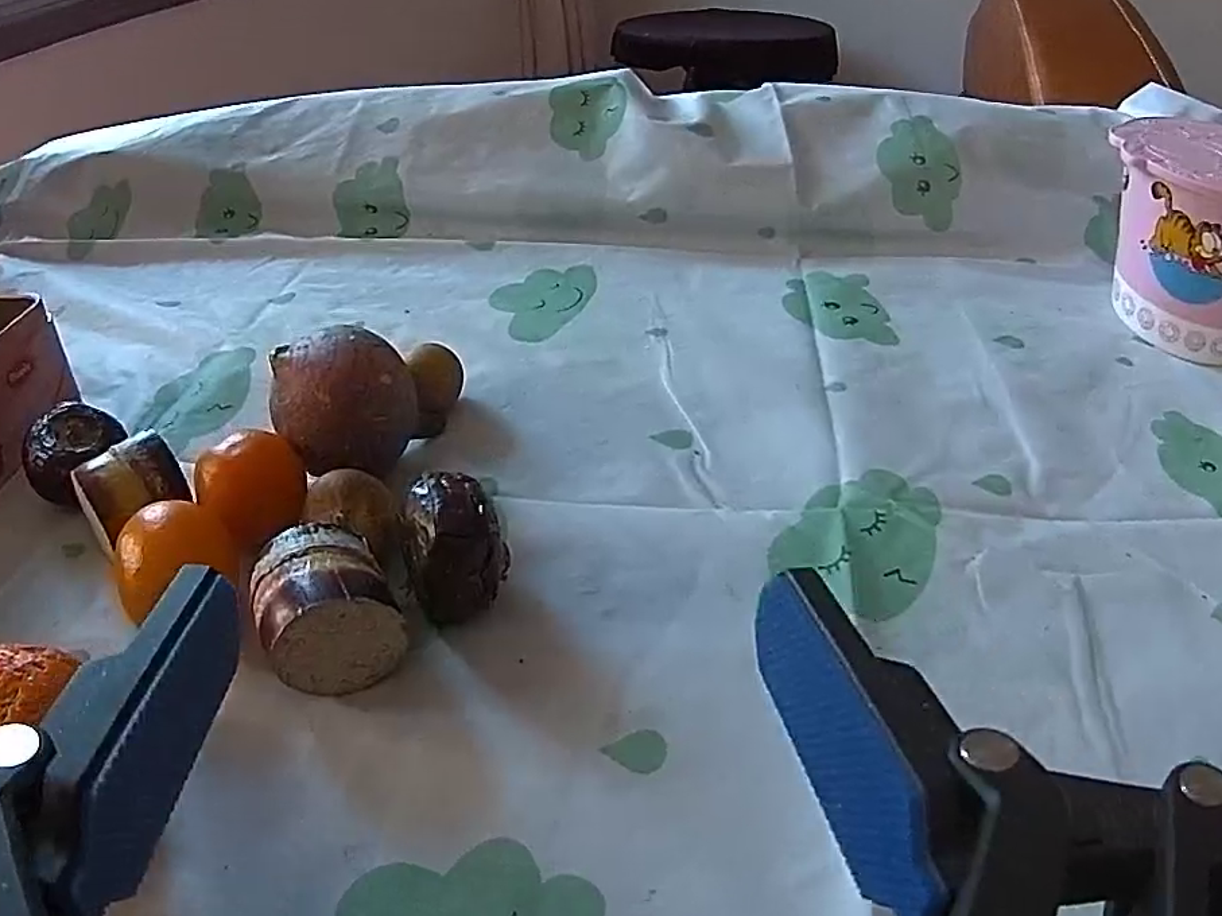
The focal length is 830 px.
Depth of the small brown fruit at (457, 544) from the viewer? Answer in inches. 7.5 in
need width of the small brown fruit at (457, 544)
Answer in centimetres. 2.3 cm
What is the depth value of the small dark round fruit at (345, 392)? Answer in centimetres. 23.6 cm
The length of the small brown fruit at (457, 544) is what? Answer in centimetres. 3.7 cm
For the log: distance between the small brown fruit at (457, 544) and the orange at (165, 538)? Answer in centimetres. 7.7 cm
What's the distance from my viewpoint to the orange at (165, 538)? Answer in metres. 0.199 m
